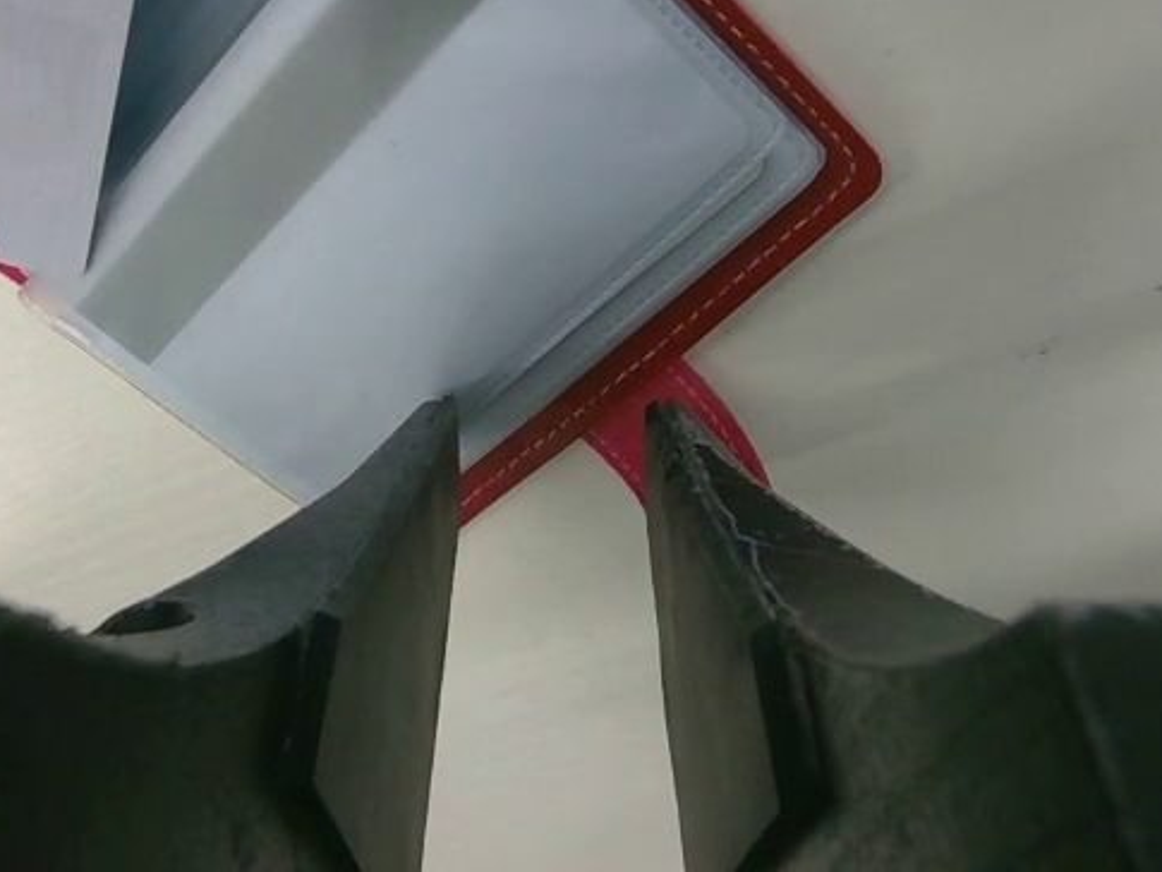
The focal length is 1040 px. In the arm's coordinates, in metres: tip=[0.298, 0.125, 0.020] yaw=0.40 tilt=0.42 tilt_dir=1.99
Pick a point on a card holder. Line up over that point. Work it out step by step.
Card holder: pixel (456, 147)
Going straight down, the gripper lands at: (549, 408)
Error right in the picture ≈ -0.011 m
Error up in the picture ≈ 0.040 m
Picture right, in the arm's axes = (cos(yaw), sin(yaw)) = (cos(0.40), sin(0.40)) = (0.921, 0.389)
Picture up, in the arm's axes = (-sin(yaw), cos(yaw)) = (-0.389, 0.921)
Move = error right × picture right + error up × picture up = -0.011 × (0.921, 0.389) + 0.040 × (-0.389, 0.921) = (-0.026, 0.033) m
Goal = tip + move = (0.298, 0.125) + (-0.026, 0.033) = (0.272, 0.158) m
Length of the move = √((-0.026)² + 0.033²) = 0.042 m
Lined up before moving (within 0.02 m)? 0.042 ≥ 0.02, so no
